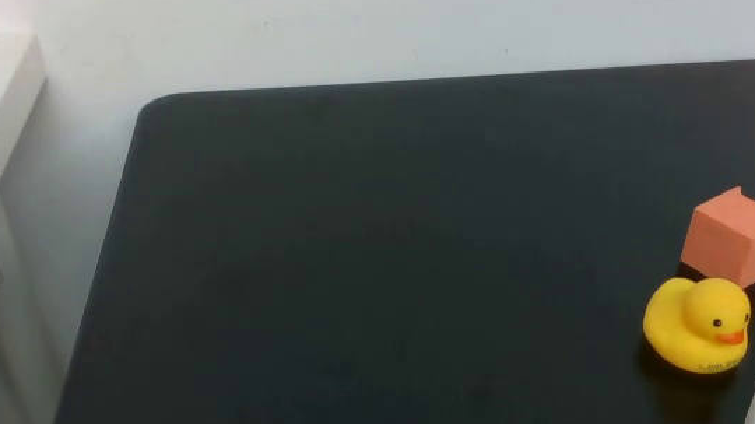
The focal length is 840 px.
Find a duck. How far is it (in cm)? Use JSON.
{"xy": [699, 328], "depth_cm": 41.6}
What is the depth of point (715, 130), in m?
0.599
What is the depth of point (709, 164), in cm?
56.5
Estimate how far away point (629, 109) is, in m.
0.626
